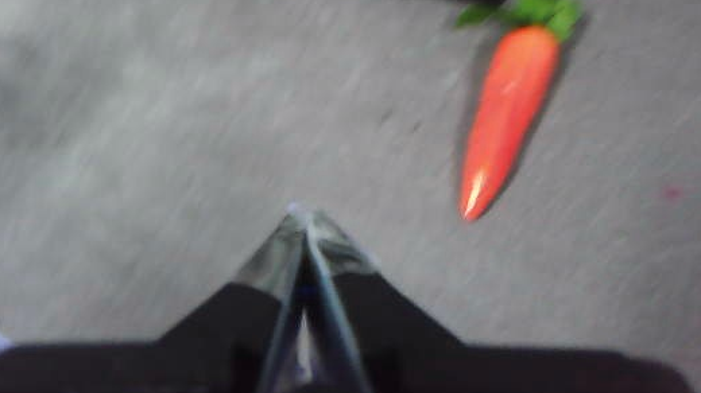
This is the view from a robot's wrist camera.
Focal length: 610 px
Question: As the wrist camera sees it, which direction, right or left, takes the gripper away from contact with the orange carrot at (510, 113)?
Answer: left

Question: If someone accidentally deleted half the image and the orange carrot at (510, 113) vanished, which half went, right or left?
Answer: right

